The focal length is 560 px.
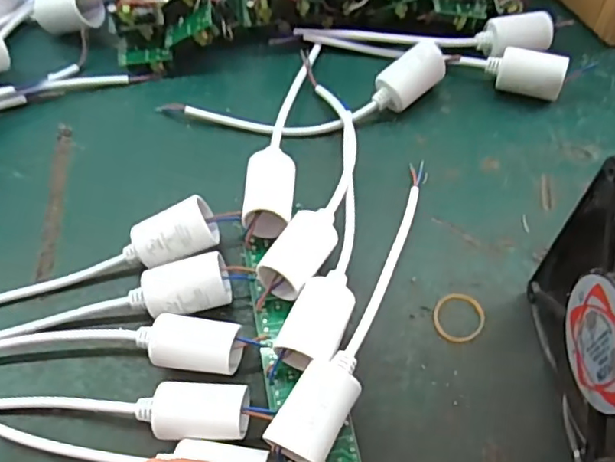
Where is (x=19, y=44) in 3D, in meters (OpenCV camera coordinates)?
(-0.216, -0.138, 0.455)

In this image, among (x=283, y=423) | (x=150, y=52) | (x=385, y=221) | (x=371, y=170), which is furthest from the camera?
(x=150, y=52)

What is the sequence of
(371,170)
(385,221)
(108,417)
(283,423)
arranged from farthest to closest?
(371,170)
(385,221)
(108,417)
(283,423)

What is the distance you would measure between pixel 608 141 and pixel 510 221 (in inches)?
4.03

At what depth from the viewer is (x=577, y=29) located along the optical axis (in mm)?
450

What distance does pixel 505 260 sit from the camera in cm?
33.4

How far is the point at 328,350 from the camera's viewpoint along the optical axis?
268 millimetres

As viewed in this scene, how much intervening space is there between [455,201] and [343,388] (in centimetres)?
16.1

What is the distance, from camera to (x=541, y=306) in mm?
308

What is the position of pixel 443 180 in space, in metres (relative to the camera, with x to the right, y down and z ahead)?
(0.089, -0.032, 0.369)

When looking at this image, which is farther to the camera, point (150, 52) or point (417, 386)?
point (150, 52)

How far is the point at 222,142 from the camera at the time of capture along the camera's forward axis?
0.399 metres

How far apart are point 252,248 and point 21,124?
20.6 centimetres

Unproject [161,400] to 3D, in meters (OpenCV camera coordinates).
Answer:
(-0.070, 0.082, 0.269)

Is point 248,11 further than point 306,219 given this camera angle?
Yes

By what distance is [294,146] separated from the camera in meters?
0.388

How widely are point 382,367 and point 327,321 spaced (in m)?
0.045

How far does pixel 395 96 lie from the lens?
391 mm

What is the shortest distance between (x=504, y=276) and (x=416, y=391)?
0.294 feet

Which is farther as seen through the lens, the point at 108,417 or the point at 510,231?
the point at 510,231

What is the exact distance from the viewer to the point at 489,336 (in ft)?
1.005

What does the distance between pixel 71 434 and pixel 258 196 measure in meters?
0.160

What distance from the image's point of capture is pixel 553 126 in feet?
1.291
